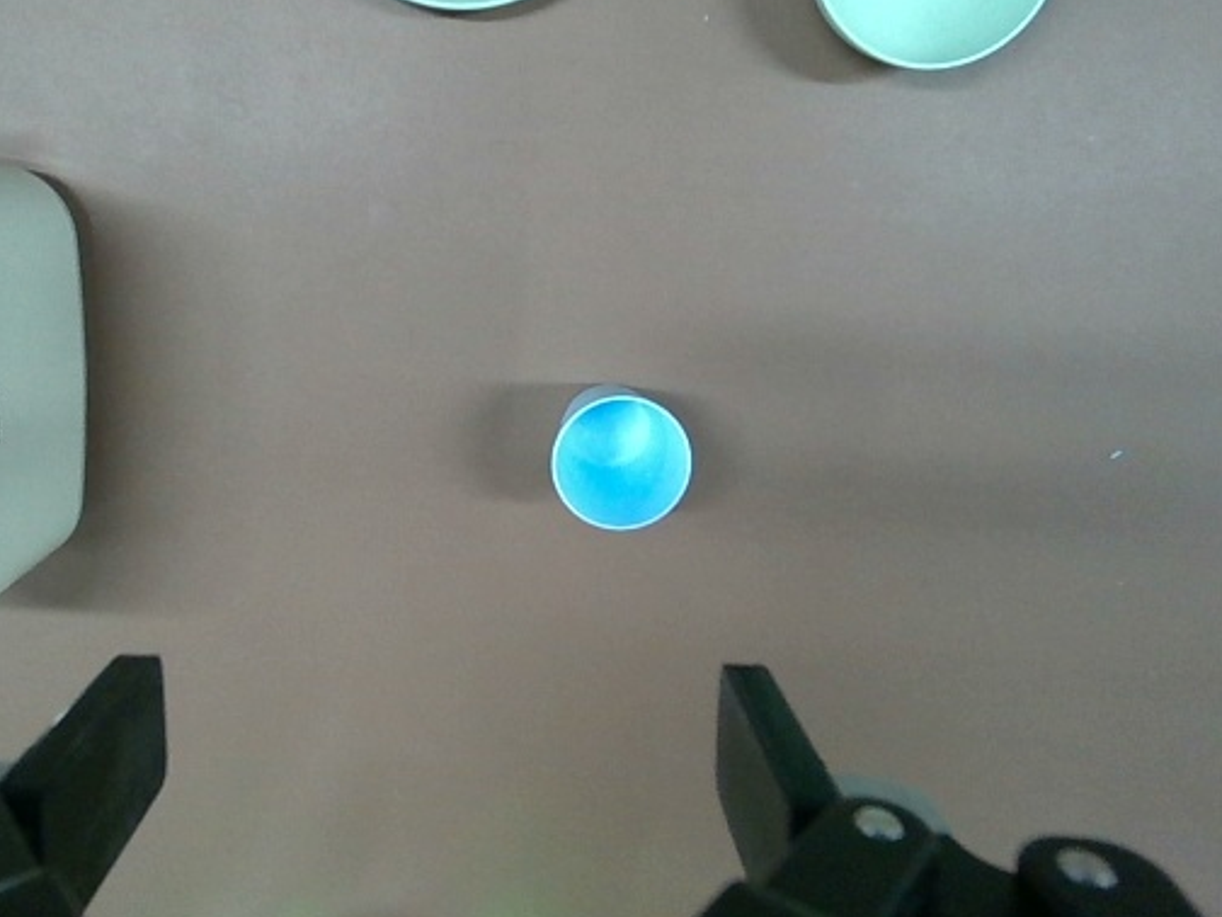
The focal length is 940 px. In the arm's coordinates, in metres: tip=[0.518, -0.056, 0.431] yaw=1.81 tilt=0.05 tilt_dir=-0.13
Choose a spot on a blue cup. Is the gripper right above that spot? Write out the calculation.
Blue cup: pixel (621, 464)
Where the gripper would land: (499, 365)
Offset right in the image ~ 0.077 m
Offset up in the image ~ -0.062 m
Image right, in the arm's axes = (cos(yaw), sin(yaw)) = (cos(1.81), sin(1.81)) = (-0.237, 0.972)
Image up, in the arm's axes = (-sin(yaw), cos(yaw)) = (-0.972, -0.237)
Move = offset right * image right + offset up * image up = 0.077 * (-0.237, 0.972) + (-0.062) * (-0.972, -0.237) = (0.042, 0.090) m
Goal = tip + move = (0.518, -0.056) + (0.042, 0.090) = (0.560, 0.034) m
Distance to move = sqrt(0.042**2 + 0.090**2) = 0.099 m
Lined up (within 0.02 m)? 0.099 >= 0.02, so no
